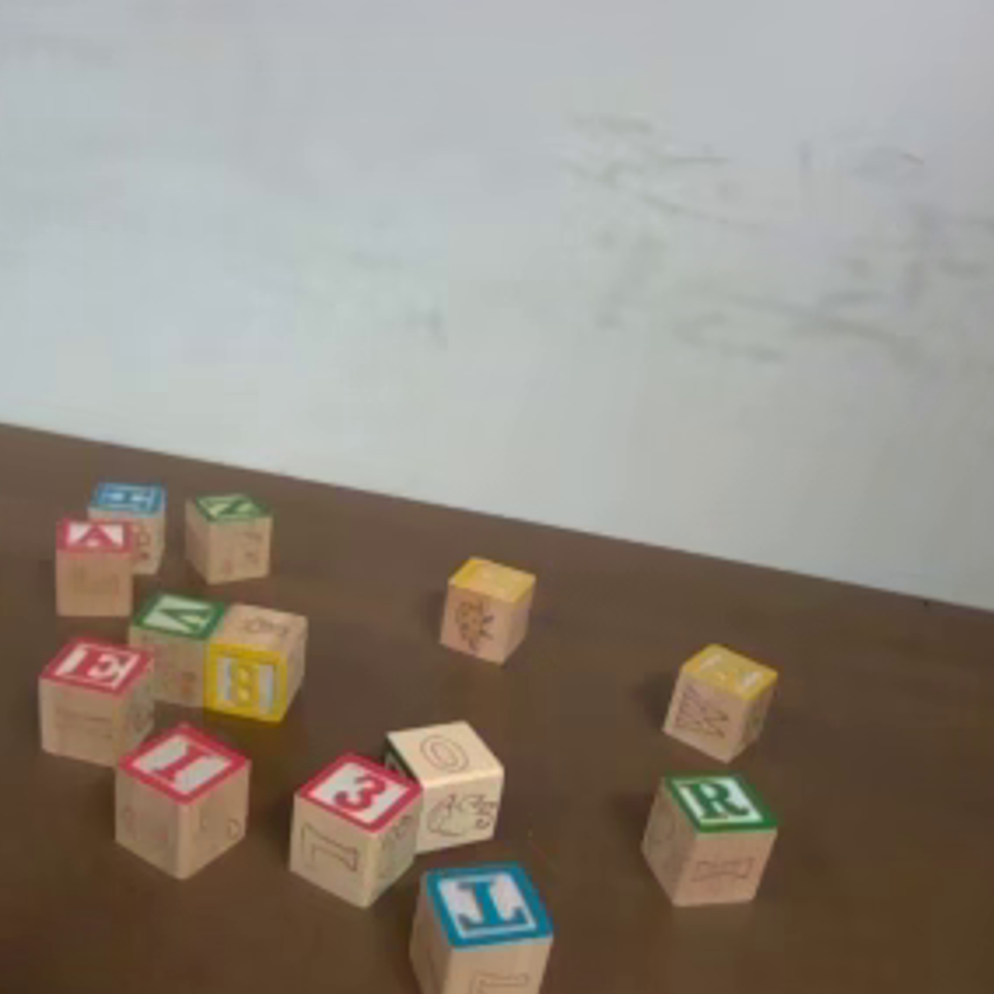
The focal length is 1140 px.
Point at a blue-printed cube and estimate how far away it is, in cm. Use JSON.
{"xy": [484, 943], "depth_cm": 30.2}
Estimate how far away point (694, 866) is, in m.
0.367
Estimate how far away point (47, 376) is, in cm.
63.4
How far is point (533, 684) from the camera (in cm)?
48.6
